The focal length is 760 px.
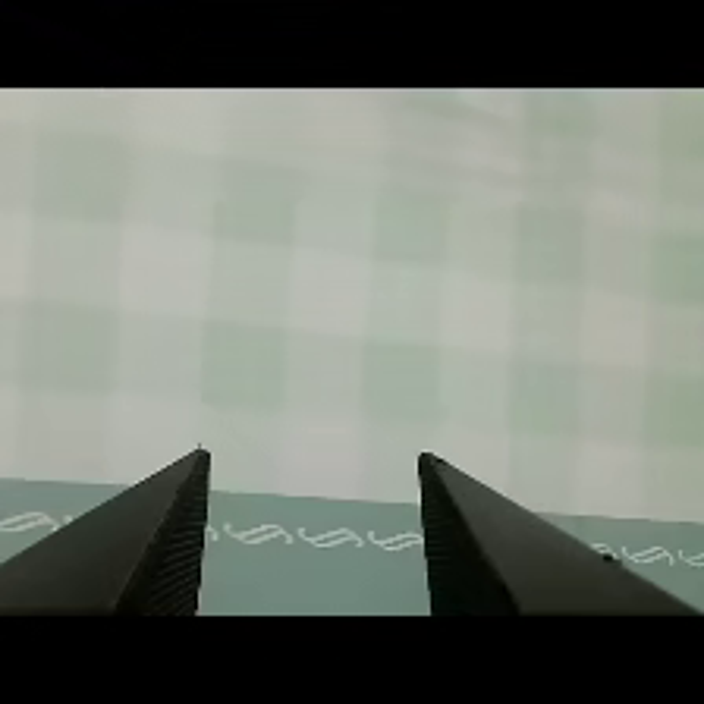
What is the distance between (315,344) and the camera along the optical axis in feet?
1.171

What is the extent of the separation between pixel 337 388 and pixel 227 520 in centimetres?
8.0

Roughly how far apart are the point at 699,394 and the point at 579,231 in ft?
0.364

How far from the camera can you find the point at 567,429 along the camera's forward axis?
1.270 ft

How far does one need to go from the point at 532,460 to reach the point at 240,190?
0.644ft

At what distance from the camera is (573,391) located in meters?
0.389

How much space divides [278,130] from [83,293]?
4.65 inches

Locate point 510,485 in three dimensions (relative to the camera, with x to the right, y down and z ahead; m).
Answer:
(0.092, 0.061, 0.379)

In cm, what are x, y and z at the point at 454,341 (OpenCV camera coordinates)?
(6.2, -1.2, 37.4)

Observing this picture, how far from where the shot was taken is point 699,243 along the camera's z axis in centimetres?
40.9

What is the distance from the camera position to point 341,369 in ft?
1.180

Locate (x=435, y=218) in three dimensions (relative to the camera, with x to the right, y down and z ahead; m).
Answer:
(0.053, -0.072, 0.373)

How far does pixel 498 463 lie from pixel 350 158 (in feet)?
0.548

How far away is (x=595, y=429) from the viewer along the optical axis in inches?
15.39

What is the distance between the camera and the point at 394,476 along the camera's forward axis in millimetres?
364

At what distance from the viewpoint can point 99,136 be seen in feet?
1.107

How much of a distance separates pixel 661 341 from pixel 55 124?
0.320 m

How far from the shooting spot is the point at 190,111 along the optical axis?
34.7 centimetres
